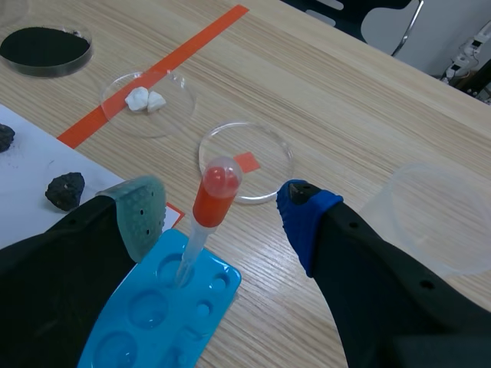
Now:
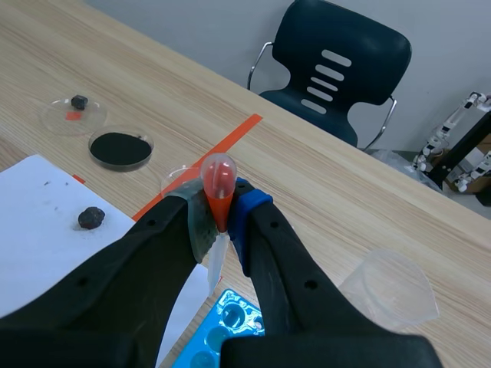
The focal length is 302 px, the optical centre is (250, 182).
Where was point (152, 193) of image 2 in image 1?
[89, 105]
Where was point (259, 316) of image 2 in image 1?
[221, 269]
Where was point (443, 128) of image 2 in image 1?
[473, 43]
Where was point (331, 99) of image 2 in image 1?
[341, 7]
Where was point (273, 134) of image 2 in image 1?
[263, 30]
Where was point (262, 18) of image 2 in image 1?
out of view
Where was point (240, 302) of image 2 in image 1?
hidden
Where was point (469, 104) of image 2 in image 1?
out of view
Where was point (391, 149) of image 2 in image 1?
hidden
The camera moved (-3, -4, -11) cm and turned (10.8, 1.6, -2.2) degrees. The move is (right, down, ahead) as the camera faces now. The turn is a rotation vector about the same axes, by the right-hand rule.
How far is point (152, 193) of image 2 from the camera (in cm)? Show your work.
Match in image 1: (89, 105)
Lens distortion: small
Without the rotation = (89, 105) rotated by (-10.8, -1.6, 2.2) degrees = (85, 157)
Parallax in x = 85 − 152 = -67 px
Pixels from centre = 85 − 250 = -165 px
Depth = (focal length × move right − pixels from centre × move ahead) / parallax = (302 × (-3) − (-165) × (-11)) / (-67) = (-906 − 1815) / (-67) = -2721 / (-67) = 40.6 cm
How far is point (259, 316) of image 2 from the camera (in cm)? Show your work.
Match in image 1: (221, 269)
Lens distortion: small
Without the rotation = (221, 269) rotated by (-10.8, -1.6, 2.2) degrees = (205, 334)
Parallax in x = 205 − 259 = -54 px
Pixels from centre = 205 − 250 = -45 px
Depth = (focal length × move right − pixels from centre × move ahead) / parallax = (302 × (-3) − (-45) × (-11)) / (-54) = (-906 − 495) / (-54) = -1401 / (-54) = 25.9 cm
